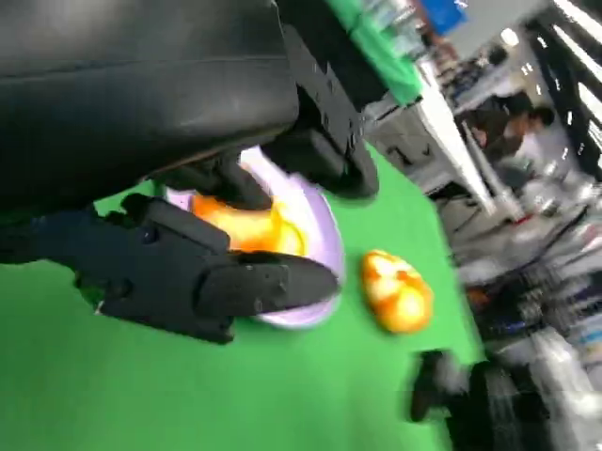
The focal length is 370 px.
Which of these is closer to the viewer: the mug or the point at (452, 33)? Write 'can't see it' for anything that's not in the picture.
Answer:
can't see it
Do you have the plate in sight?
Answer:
Yep
